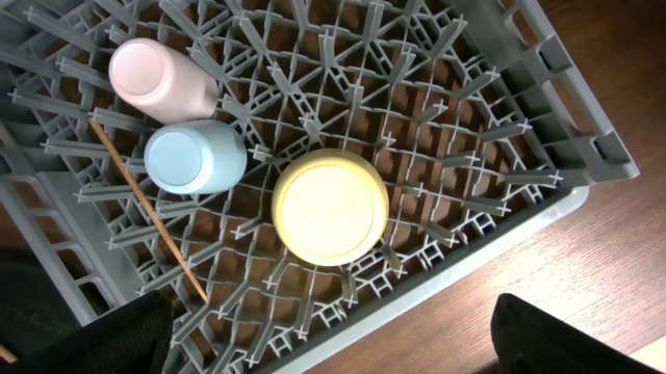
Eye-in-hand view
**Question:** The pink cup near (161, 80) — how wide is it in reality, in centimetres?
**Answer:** Around 6.2 centimetres, I'd say.

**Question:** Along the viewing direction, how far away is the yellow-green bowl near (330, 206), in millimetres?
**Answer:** Around 297 millimetres.

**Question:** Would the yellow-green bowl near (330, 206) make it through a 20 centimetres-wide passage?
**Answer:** Yes.

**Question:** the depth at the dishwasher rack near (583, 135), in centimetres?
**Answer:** 31.0 centimetres or so.

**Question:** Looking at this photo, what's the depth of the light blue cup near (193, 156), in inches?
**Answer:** 10.7 inches or so.

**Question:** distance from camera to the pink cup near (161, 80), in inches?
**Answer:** Somewhere near 11.2 inches.

